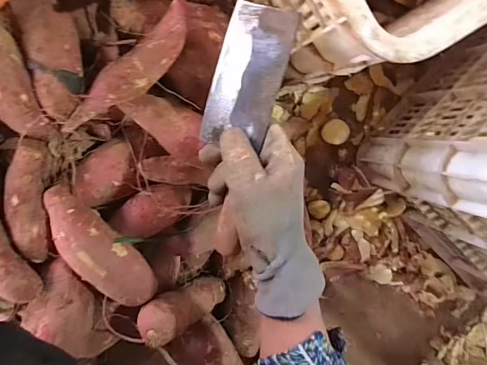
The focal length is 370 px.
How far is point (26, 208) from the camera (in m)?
0.380
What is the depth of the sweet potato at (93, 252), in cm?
40.1
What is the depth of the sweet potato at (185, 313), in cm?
45.4
